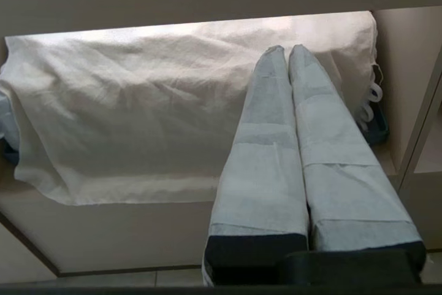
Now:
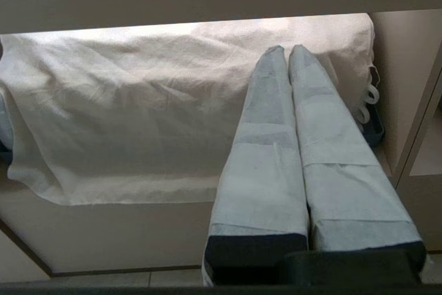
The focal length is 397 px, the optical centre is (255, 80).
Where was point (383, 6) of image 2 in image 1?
[385, 4]
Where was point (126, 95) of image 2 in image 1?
[130, 96]
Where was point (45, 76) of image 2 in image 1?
[50, 78]
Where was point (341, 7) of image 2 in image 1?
[342, 5]
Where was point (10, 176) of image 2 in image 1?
[16, 177]
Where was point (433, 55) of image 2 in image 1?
[436, 52]
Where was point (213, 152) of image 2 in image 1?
[217, 151]
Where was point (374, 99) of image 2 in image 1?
[377, 97]
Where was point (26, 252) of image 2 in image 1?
[33, 252]
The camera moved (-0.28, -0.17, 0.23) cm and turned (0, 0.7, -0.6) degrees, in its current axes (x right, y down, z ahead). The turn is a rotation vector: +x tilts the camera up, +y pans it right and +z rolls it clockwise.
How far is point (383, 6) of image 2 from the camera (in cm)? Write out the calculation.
Same point in image 1: (385, 4)
Lens distortion: small
Corrected for the turn = (385, 4) rotated by (0, -0.7, 0.6) degrees = (380, 6)
Parallax in x = 380 - 383 = -3 px, too small to triangulate
Estimated depth ≈ 50.1 cm
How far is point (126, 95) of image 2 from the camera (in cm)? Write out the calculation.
Same point in image 1: (130, 96)
Lens distortion: small
Corrected for the turn = (130, 96) rotated by (0, -0.7, 0.6) degrees = (124, 95)
Parallax in x = 124 - 126 = -2 px, too small to triangulate
Estimated depth ≈ 74.7 cm
